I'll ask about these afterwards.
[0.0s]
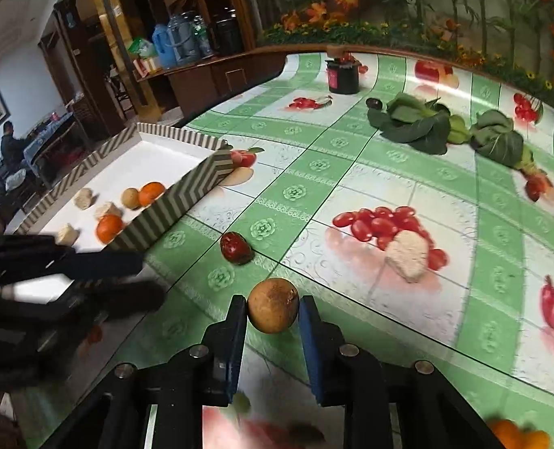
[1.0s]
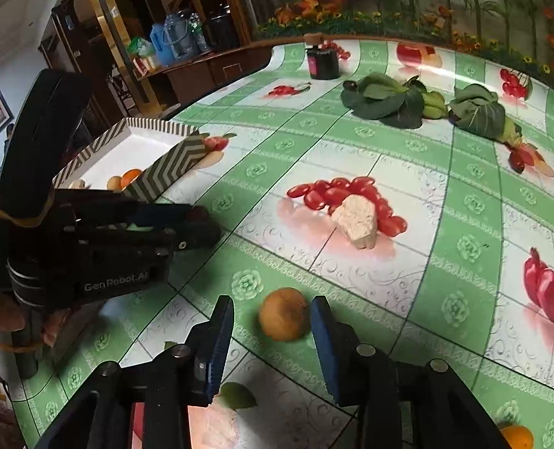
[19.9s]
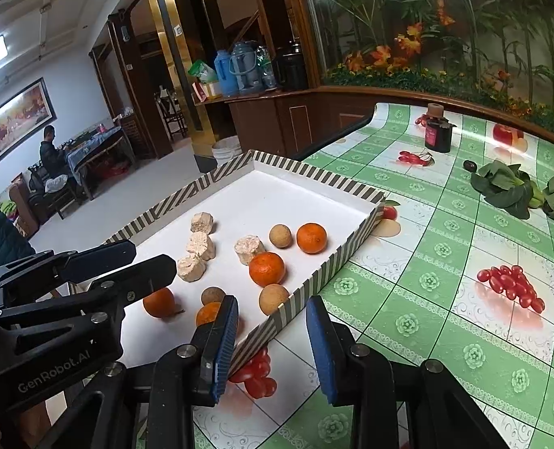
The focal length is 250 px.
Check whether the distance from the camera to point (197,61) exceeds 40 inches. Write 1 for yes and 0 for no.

1

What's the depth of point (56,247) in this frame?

approximately 80.3 inches

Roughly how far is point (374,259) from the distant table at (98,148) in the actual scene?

approximately 152.8 inches

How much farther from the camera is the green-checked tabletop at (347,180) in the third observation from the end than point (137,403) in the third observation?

6.9 inches

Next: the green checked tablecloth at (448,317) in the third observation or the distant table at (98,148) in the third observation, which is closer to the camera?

the green checked tablecloth

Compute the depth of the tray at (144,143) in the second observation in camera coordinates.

approximately 13.4 inches

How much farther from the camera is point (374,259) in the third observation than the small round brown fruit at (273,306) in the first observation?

5.2 inches

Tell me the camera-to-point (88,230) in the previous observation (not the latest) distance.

approximately 4.1 inches

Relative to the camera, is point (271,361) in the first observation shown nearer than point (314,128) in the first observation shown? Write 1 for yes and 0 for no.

1

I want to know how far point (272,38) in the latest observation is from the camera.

approximately 49.2 inches

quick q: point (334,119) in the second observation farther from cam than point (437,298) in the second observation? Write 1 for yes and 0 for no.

1

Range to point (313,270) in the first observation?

approximately 6.8 inches

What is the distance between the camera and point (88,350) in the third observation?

approximately 2.3 inches

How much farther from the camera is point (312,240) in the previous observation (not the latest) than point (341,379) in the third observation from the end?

4.2 inches

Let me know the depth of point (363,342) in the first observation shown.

approximately 5.2 inches

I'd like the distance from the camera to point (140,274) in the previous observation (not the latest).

approximately 4.1 inches

